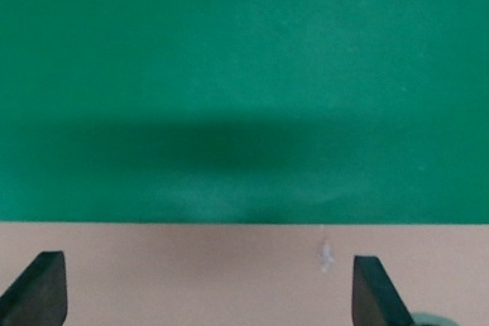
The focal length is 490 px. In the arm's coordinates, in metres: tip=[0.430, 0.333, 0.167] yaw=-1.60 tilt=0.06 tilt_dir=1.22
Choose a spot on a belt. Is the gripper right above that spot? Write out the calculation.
Belt: pixel (255, 82)
Spot straight below the gripper: (235, 182)
Offset right in the image: about 0.011 m
Offset up in the image: about 0.054 m
Image right, in the arm's axes = (cos(yaw), sin(yaw)) = (cos(-1.60), sin(-1.60)) = (-0.029, -1.000)
Image up, in the arm's axes = (-sin(yaw), cos(yaw)) = (1.000, -0.029)
Move = offset right * image right + offset up * image up = 0.011 * (-0.029, -1.000) + 0.054 * (1.000, -0.029) = (0.054, -0.013) m
Target = tip + move = (0.430, 0.333) + (0.054, -0.013) = (0.484, 0.320) m
Distance to move = sqrt(0.054^2 + (-0.013)^2) = 0.056 m
Lined up (within 0.02 m)? 0.056 >= 0.02, so no
